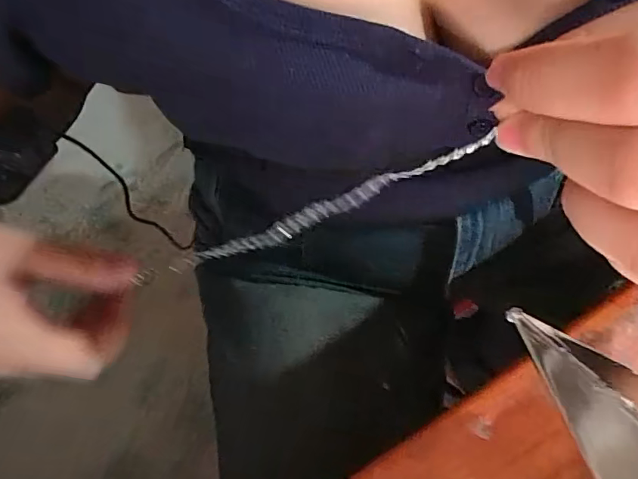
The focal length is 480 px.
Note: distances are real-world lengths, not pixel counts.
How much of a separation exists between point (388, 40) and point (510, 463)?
8.15 inches

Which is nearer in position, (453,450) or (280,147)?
(453,450)

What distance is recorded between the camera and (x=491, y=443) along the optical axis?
243 mm

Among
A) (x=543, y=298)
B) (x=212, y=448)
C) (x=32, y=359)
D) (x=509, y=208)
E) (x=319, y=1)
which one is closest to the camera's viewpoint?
(x=319, y=1)

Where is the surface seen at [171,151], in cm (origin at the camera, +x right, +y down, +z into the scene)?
(-38.7, -23.2, 125.6)

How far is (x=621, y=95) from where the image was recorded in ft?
0.315

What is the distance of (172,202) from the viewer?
3.911 ft

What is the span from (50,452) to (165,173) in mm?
640

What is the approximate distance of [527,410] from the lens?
24.4cm

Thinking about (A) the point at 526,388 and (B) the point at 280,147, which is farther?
(B) the point at 280,147

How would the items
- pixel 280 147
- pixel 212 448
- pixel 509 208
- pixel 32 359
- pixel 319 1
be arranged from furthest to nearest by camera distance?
pixel 212 448 > pixel 509 208 > pixel 280 147 > pixel 32 359 > pixel 319 1

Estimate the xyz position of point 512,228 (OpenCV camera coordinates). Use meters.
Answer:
(0.154, -0.009, 0.376)

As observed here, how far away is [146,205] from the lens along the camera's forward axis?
116.0cm

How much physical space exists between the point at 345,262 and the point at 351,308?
4.6 centimetres

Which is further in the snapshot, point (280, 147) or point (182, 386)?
point (182, 386)

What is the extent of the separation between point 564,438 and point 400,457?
82mm

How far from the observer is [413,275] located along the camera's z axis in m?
0.387

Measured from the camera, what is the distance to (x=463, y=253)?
0.357m

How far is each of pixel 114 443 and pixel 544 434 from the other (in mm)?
1072

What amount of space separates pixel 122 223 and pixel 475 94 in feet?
3.621

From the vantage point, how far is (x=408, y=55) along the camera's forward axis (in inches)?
7.50

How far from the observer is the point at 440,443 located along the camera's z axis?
24.4cm

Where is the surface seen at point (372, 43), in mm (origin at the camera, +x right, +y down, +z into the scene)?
(22, -80, 189)
